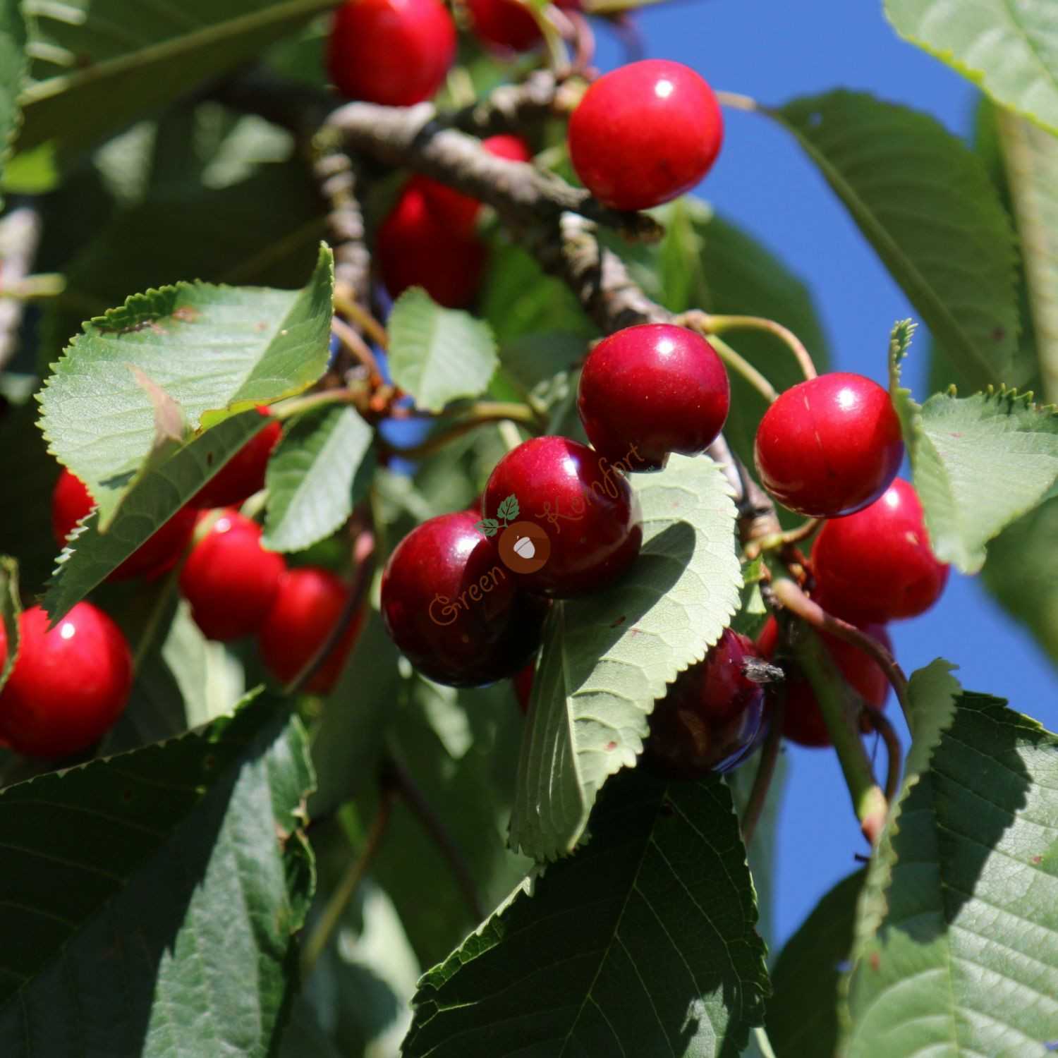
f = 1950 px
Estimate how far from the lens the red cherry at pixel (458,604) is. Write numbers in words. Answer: Twenty-four centimetres
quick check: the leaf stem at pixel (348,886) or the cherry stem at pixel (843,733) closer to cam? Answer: The cherry stem
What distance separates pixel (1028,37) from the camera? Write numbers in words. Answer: Twenty-seven centimetres
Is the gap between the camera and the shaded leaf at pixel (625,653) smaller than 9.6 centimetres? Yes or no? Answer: No
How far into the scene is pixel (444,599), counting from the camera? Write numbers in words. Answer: Twenty-five centimetres
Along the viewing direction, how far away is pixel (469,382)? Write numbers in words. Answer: Twenty-nine centimetres
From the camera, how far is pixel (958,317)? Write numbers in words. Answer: Thirty-two centimetres
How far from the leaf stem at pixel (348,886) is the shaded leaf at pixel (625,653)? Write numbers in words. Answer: Thirteen centimetres
